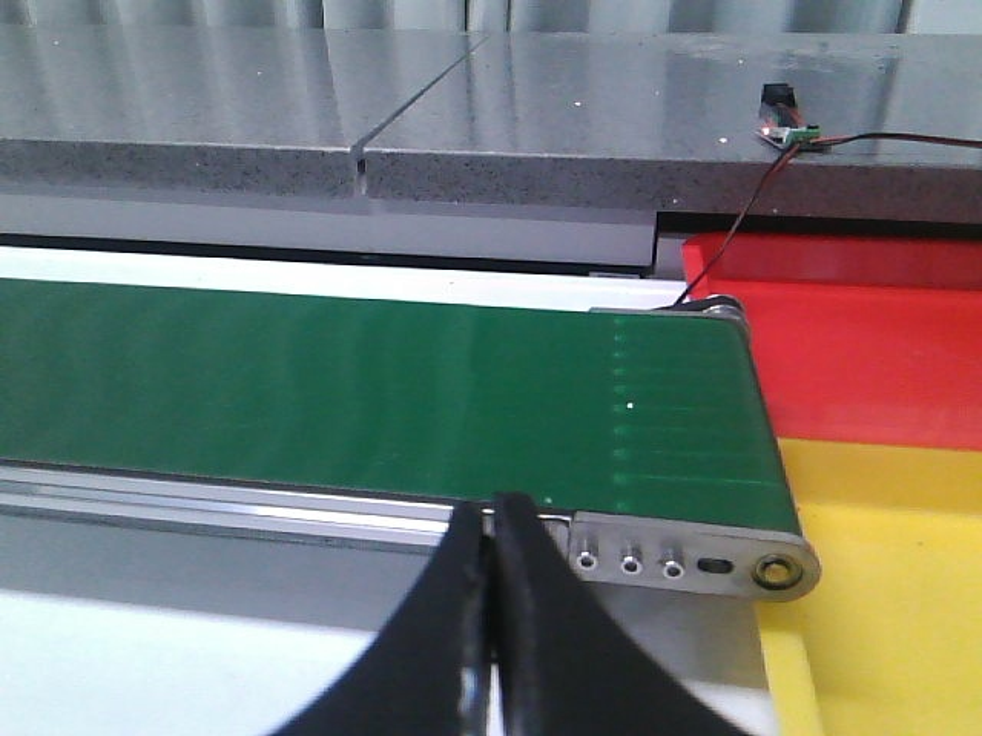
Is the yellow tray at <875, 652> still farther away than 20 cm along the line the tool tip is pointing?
Nope
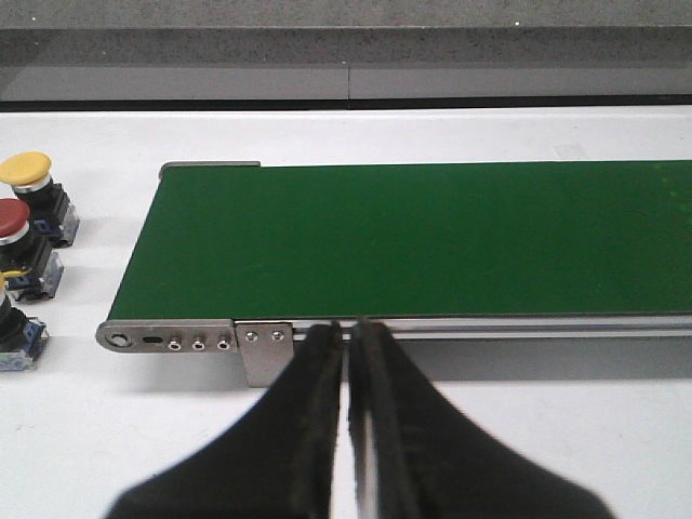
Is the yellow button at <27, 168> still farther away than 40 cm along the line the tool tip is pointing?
Nope
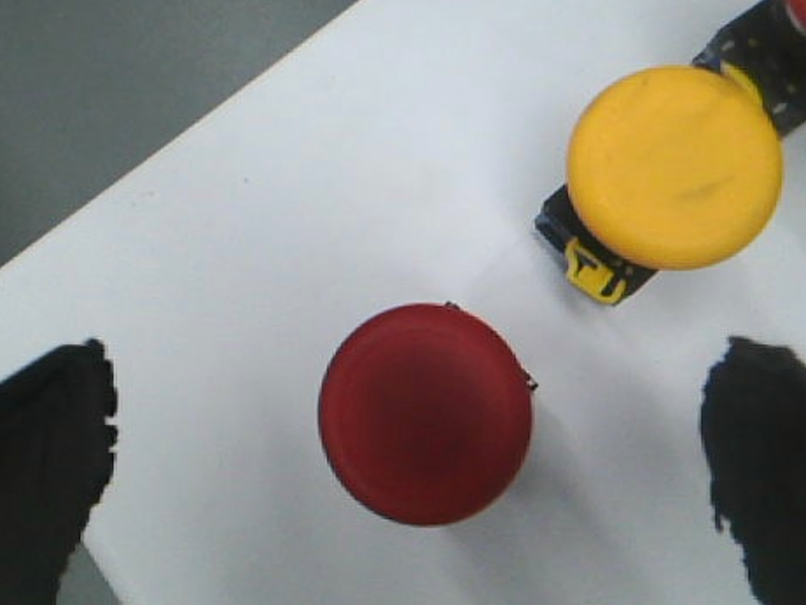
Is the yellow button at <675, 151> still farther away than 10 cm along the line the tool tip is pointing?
Nope
